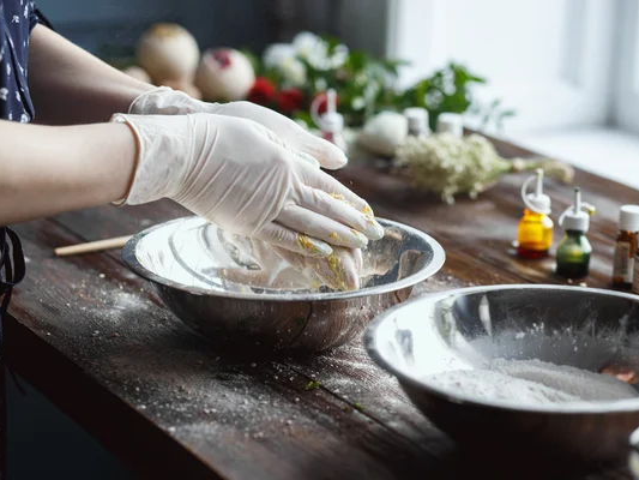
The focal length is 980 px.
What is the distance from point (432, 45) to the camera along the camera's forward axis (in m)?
2.85

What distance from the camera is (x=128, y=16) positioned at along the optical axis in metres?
2.93

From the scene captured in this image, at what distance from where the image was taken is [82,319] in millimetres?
1315

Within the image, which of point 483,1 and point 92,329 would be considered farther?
point 483,1

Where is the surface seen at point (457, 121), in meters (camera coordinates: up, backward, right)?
(0.25, -2.03, 0.29)

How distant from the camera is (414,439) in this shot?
1.01m

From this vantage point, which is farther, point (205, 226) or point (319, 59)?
point (319, 59)

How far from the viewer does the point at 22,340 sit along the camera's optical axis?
1.31 metres

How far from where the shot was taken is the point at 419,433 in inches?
40.2

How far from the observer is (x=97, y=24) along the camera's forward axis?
2.91 m

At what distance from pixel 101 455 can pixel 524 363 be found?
914 millimetres

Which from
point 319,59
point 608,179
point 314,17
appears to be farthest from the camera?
point 314,17

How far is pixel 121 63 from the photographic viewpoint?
8.45 feet

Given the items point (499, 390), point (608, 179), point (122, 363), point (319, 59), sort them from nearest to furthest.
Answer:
point (499, 390), point (122, 363), point (608, 179), point (319, 59)

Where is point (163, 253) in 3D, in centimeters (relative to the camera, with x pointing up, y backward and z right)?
(-2, -130, -21)

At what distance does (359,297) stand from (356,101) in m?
1.25

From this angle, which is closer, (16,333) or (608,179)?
(16,333)

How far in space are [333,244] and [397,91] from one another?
4.16 ft

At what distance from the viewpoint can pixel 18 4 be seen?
1184 millimetres

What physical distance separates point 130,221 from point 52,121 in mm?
346

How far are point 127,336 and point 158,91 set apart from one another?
35 cm

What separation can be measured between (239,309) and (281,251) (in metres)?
0.13

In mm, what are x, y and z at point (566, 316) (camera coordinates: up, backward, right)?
(-85, -1089, 275)
